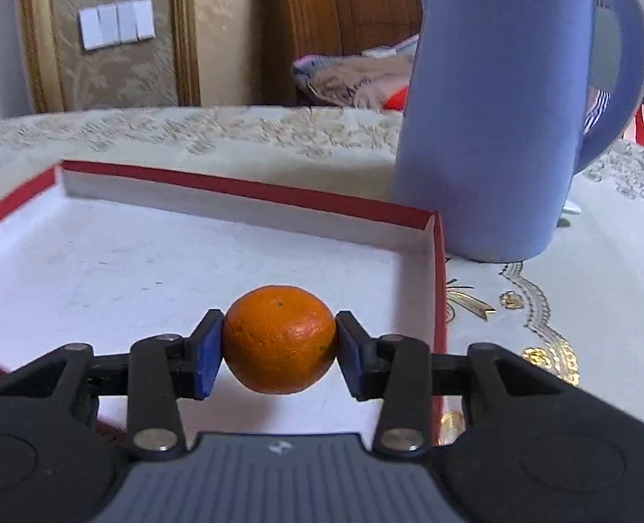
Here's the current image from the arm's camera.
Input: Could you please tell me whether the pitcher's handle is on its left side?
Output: No, it's on the right side.
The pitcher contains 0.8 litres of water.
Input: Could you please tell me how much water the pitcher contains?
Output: 0.8 litres
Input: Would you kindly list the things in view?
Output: Gripper, citrus fruit, shallow box, pitcher, tablecloth, pile of fabric.
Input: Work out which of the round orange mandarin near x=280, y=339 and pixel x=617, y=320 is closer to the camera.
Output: round orange mandarin near x=280, y=339
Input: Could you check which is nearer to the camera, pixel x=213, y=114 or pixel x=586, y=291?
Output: pixel x=586, y=291
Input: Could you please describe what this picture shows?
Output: A black gripper holds a small orange citrus fruit over a shallow white box with red edges, beside a blue pitcher on a table with a patterned cloth.
